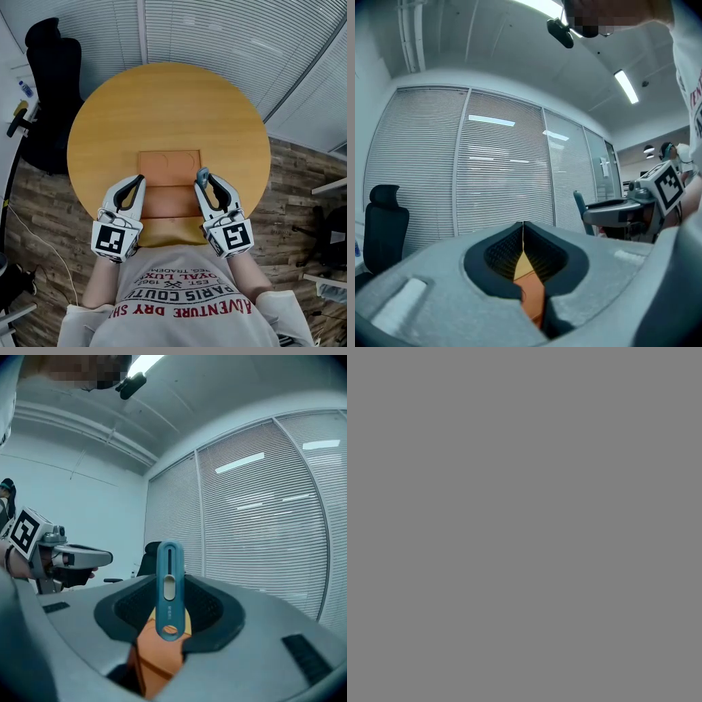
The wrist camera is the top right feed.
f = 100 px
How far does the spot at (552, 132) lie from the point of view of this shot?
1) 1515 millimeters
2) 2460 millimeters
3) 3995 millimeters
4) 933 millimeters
1) 1515 millimeters
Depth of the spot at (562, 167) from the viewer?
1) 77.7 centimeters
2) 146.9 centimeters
2) 146.9 centimeters
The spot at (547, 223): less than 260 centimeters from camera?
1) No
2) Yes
2) Yes
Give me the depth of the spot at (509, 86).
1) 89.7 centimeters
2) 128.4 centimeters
2) 128.4 centimeters
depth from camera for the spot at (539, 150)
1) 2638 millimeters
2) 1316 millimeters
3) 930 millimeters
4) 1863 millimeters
2) 1316 millimeters
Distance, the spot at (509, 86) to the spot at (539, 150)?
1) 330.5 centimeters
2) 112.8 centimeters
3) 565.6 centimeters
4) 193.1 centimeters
2) 112.8 centimeters
